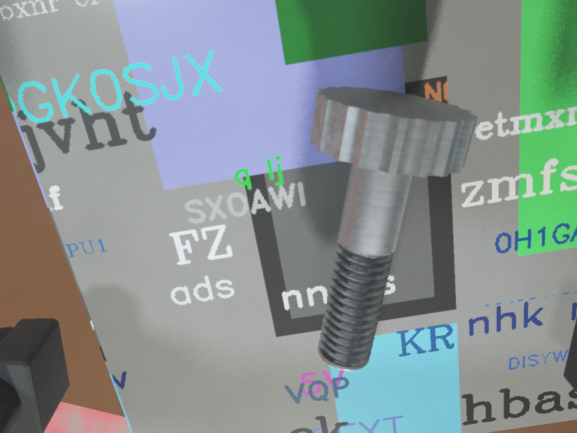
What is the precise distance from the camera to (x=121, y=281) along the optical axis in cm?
12.2

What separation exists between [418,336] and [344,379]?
2.3 centimetres

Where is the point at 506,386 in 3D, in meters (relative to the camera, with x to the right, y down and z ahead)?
(0.059, 0.046, 0.139)

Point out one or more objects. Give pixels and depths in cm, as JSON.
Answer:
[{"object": "book", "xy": [255, 211], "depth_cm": 11.7}, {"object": "bolt", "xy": [377, 197], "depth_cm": 9.5}]

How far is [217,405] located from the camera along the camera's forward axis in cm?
13.8

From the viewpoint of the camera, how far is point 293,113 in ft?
0.355

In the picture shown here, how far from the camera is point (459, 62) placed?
10.5cm

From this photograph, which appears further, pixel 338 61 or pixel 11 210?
pixel 11 210

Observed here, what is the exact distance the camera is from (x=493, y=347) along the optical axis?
0.438ft

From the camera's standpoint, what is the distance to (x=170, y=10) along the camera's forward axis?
0.327 feet

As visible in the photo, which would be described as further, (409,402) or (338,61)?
(409,402)

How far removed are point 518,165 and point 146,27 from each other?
8.4cm

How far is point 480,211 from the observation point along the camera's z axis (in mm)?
118

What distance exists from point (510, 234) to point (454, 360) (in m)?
0.037

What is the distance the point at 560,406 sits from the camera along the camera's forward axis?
142 millimetres

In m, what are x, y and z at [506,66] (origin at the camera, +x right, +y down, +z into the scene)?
(0.045, -0.031, 0.106)

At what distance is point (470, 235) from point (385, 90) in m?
0.040
